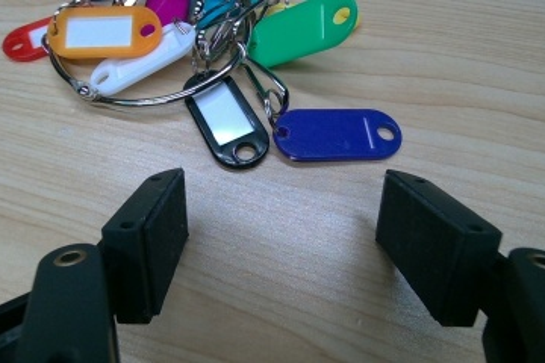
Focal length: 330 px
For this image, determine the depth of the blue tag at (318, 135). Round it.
It's 0.12 m away.

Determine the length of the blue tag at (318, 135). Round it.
Estimated 0.05 m.

